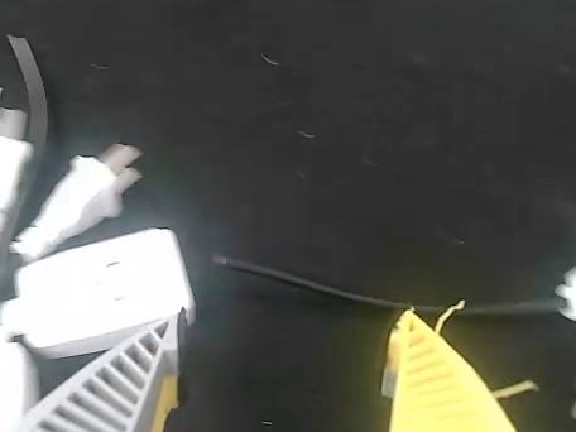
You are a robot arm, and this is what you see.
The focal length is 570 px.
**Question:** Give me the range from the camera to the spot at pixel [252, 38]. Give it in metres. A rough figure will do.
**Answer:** 0.27

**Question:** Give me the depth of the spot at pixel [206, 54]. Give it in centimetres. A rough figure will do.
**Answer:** 26

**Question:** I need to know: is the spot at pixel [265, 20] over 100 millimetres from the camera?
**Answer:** Yes.

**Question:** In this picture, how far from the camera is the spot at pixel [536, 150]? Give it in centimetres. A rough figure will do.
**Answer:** 27

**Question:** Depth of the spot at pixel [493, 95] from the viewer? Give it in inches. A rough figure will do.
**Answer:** 11

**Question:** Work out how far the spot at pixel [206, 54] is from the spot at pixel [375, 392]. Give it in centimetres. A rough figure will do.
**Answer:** 16

